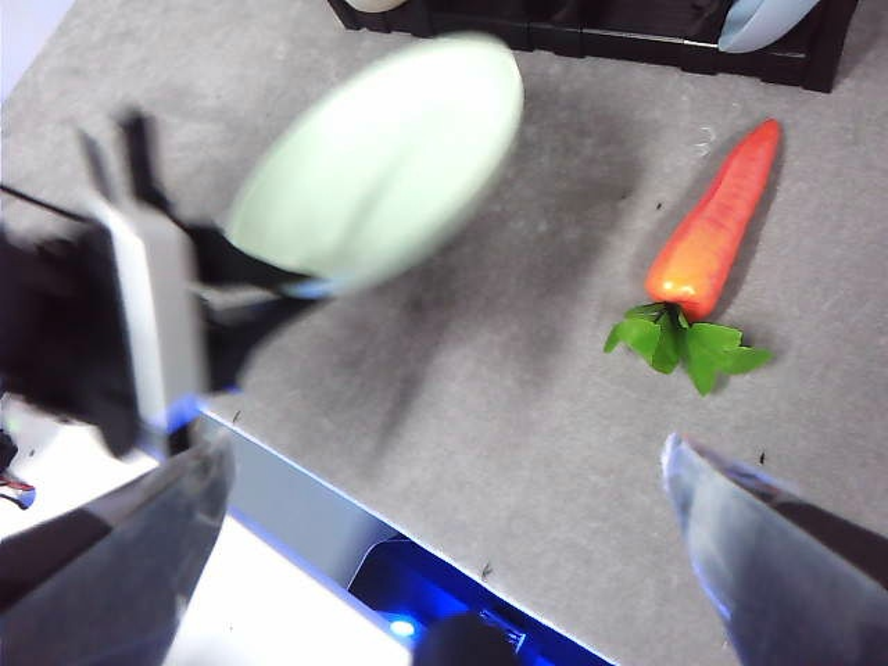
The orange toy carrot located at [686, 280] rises 5 centimeters from the table.
